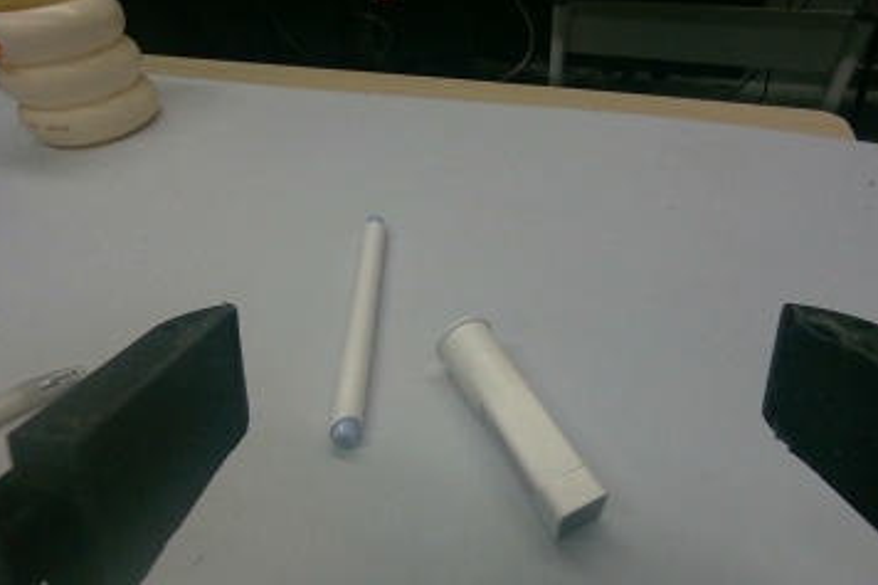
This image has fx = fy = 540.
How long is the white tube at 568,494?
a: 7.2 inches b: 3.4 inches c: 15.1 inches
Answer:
b
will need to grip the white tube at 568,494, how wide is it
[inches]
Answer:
0.7 inches.
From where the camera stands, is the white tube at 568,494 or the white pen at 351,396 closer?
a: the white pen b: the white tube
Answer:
b
